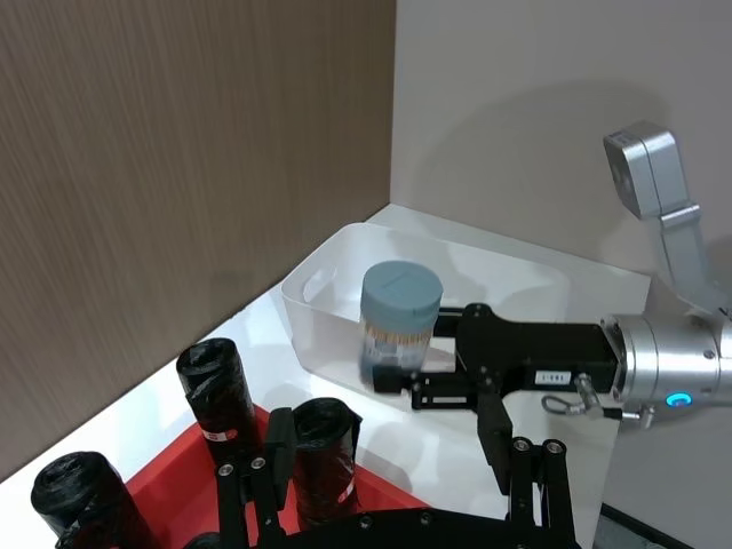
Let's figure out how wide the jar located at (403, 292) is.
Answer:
Best guess: 45 millimetres.
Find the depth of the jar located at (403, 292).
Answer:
275 millimetres from the camera.
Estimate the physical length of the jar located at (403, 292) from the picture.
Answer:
Around 68 millimetres, longest side.
